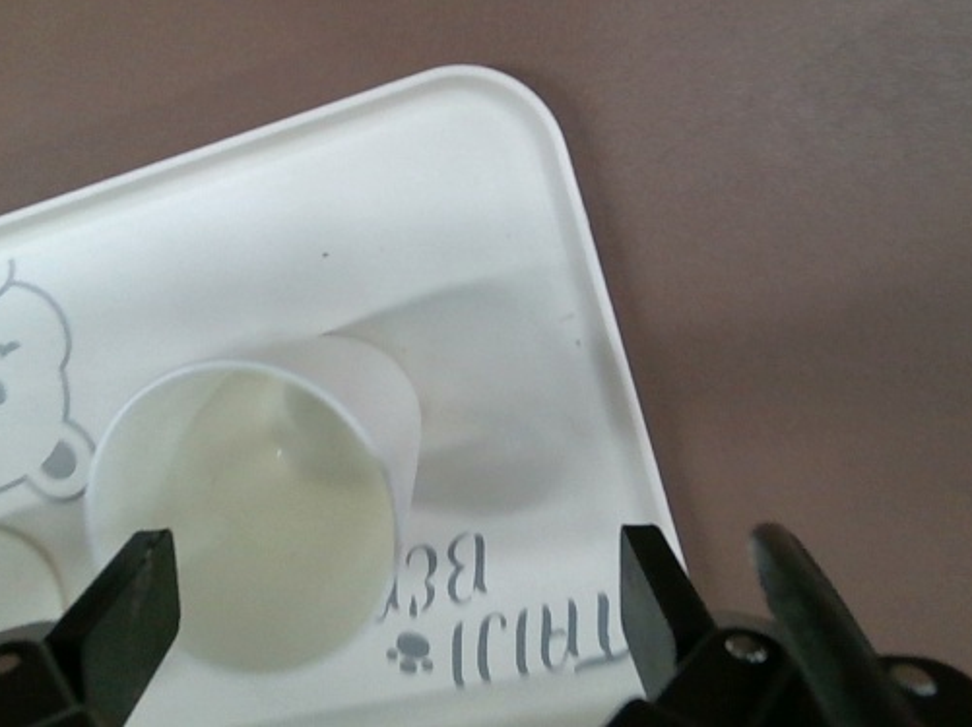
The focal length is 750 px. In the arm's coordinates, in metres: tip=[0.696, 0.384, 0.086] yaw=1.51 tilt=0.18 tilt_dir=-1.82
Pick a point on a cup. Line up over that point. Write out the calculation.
Cup: at (276, 456)
Where the gripper would land: (457, 424)
Offset right in the image ≈ -0.060 m
Offset up in the image ≈ -0.012 m
Image right, in the arm's axes = (cos(yaw), sin(yaw)) = (cos(1.51), sin(1.51)) = (0.061, 0.998)
Image up, in the arm's axes = (-sin(yaw), cos(yaw)) = (-0.998, 0.061)
Move = offset right × image right + offset up × image up = -0.060 × (0.061, 0.998) + (-0.012) × (-0.998, 0.061) = (0.008, -0.061) m
Target = tip + move = (0.696, 0.384) + (0.008, -0.061) = (0.704, 0.323) m
Length of the move = √(0.008² + (-0.061)²) = 0.062 m
Lined up already (within 0.02 m)? 0.062 ≥ 0.02, so no
